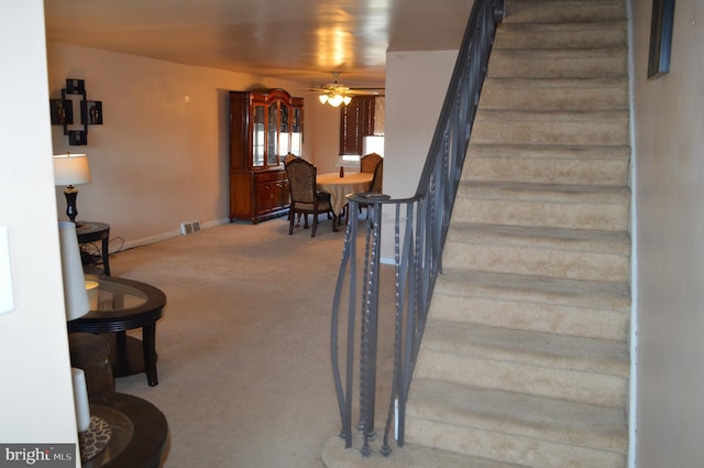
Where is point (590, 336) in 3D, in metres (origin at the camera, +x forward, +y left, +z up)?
(2.69, -1.04, -0.44)

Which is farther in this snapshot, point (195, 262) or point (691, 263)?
point (195, 262)

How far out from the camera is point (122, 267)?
6.07m

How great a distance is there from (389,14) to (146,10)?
1628mm

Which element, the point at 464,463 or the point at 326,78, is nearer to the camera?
the point at 464,463

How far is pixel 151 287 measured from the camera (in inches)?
149

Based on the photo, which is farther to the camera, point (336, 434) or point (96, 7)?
point (96, 7)

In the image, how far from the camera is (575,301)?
2.68 m

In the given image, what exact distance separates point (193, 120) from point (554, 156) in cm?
570

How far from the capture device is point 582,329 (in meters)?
2.70

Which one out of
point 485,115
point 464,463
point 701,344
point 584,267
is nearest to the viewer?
point 701,344

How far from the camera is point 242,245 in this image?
290 inches

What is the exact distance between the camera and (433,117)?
5926mm

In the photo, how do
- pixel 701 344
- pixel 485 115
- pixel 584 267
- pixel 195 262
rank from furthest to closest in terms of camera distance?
pixel 195 262, pixel 485 115, pixel 584 267, pixel 701 344

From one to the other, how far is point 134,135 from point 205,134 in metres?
1.45

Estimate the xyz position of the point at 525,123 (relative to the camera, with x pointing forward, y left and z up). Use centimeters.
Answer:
(352, -99, 63)

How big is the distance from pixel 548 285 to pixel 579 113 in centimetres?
121

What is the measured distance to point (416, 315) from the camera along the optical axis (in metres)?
2.71

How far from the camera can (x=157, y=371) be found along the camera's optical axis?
3.60 m

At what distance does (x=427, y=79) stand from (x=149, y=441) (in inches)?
190

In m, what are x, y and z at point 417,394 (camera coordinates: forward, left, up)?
(2.58, -0.27, -0.67)

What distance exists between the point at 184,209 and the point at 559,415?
6347 mm

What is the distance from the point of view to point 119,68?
6.58 m
